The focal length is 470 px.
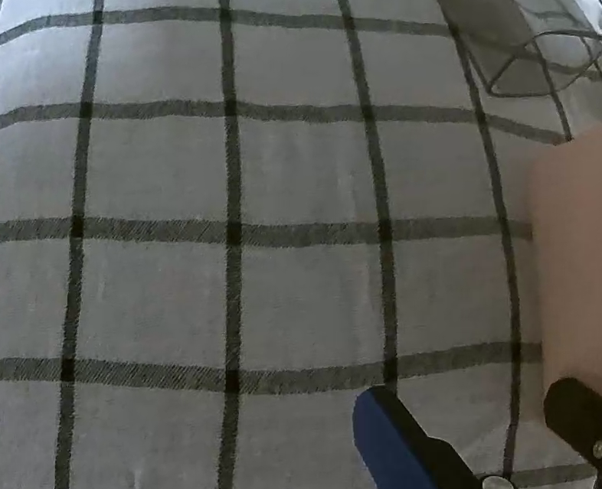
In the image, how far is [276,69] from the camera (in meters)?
0.200

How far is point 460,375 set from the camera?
17.7cm

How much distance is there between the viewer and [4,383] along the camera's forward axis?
14.2cm

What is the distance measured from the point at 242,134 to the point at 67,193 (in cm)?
7.4

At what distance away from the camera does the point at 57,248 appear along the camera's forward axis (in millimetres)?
160

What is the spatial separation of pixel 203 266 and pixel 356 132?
0.087 meters

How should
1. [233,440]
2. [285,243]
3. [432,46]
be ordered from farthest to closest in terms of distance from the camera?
1. [432,46]
2. [285,243]
3. [233,440]

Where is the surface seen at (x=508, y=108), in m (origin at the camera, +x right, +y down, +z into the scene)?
(0.110, -0.068, 0.220)

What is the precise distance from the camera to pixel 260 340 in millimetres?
166

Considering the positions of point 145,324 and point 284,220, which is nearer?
point 145,324

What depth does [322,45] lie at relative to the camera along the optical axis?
208 mm

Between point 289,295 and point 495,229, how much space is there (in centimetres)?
9.9

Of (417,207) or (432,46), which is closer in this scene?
(417,207)

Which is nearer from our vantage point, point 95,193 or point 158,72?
point 95,193

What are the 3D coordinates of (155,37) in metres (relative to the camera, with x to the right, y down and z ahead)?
(-0.062, -0.096, 0.194)

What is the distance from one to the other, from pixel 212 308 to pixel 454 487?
11.2cm

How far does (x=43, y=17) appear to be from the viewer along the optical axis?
0.188m

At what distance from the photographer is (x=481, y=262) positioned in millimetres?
192

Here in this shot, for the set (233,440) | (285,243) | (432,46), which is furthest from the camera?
(432,46)

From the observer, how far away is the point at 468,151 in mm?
207

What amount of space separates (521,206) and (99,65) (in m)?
0.202

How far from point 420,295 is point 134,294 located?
0.110 meters

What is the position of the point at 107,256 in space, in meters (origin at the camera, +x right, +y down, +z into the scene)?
(-0.071, 0.004, 0.163)
